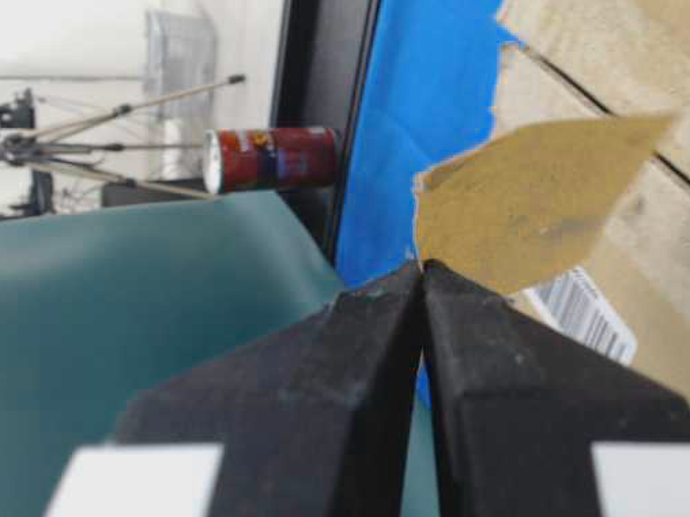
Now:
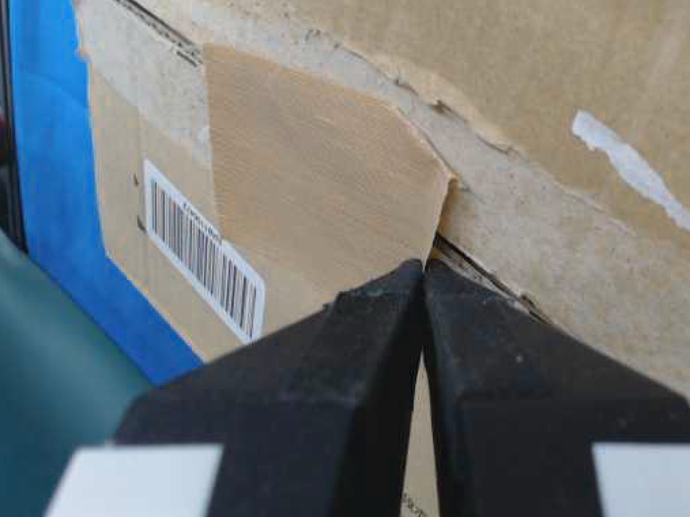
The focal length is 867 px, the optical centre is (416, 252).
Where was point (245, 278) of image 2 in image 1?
[616, 333]
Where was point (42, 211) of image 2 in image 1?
[358, 232]
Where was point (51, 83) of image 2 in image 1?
[395, 121]
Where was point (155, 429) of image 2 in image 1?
on the gripper
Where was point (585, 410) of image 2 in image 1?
on the gripper
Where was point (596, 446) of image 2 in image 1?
on the gripper
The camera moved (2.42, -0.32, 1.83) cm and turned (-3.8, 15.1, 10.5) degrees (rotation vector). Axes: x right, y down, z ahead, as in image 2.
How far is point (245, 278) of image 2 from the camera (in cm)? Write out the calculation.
In image 1: (616, 333)
Lens distortion: small
Without the rotation = (616, 333) rotated by (3.8, -15.1, -10.5) degrees = (391, 258)
Disparity in x = 391 − 245 = 146 px
Pixels from centre = 391 − 416 = -25 px
Depth = (focal length × move right − pixels from centre × move ahead) / disparity = (867 × 2.42 − (-25) × 1.83) / 146 = (2098.14 − (-45.75)) / 146 = 2143.89 / 146 = 14.7 cm
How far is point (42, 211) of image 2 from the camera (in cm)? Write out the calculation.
In image 1: (358, 232)
Lens distortion: small
Without the rotation = (358, 232) rotated by (3.8, -15.1, -10.5) degrees = (111, 205)
Disparity in x = 111 − 42 = 69 px
Pixels from centre = 111 − 416 = -305 px
Depth = (focal length × move right − pixels from centre × move ahead) / disparity = (867 × 2.42 − (-305) × 1.83) / 69 = (2098.14 − (-558.15)) / 69 = 2656.29 / 69 = 38.5 cm
